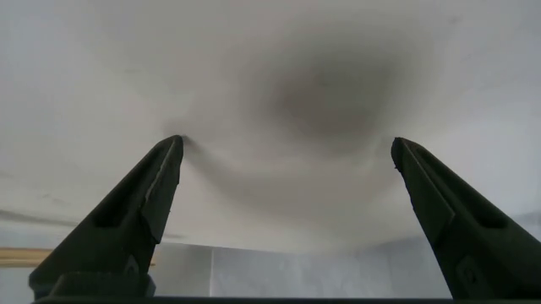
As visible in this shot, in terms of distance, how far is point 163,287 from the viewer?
0.715m

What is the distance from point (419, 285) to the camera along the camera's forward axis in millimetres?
553

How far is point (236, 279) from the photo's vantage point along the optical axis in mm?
817

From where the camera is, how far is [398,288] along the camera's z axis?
0.579m
